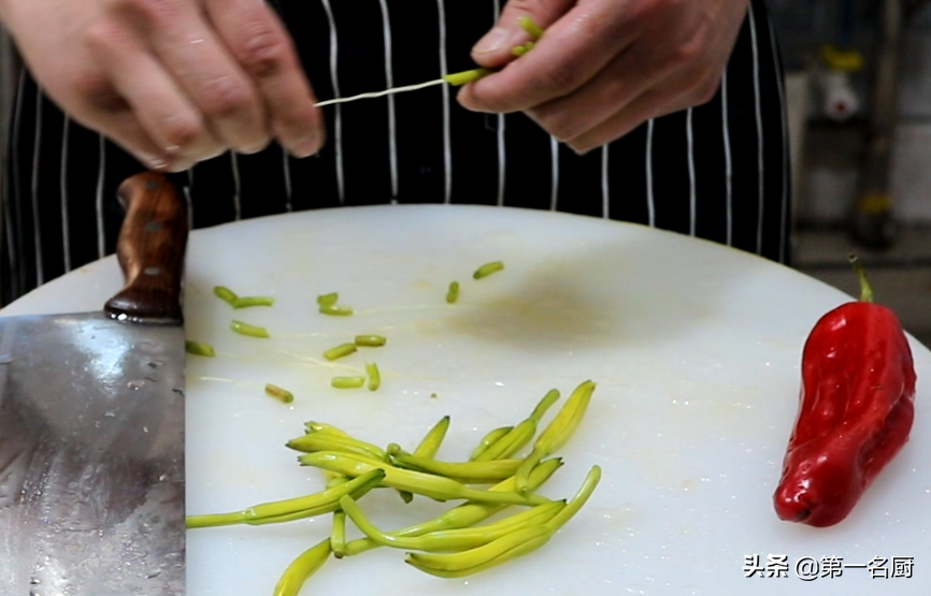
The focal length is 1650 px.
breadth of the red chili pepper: 5.3 cm
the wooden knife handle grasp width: 3.6 cm
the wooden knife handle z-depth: 88.0 cm
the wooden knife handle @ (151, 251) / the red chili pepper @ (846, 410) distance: 37.1 cm
